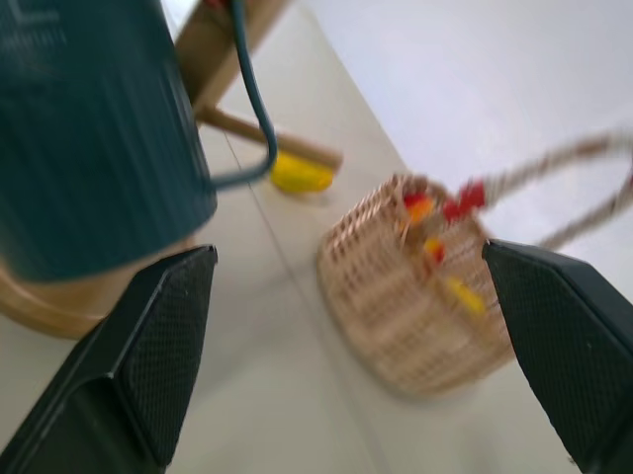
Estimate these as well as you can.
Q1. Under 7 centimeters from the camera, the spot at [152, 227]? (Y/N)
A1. N

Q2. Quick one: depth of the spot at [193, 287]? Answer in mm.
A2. Around 84 millimeters

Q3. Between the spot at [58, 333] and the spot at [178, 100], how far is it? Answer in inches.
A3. Around 5.7 inches

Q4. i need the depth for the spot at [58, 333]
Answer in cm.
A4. Around 19.7 centimeters

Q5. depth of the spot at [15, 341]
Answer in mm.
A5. Around 188 millimeters

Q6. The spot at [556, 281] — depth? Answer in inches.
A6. Around 2.8 inches

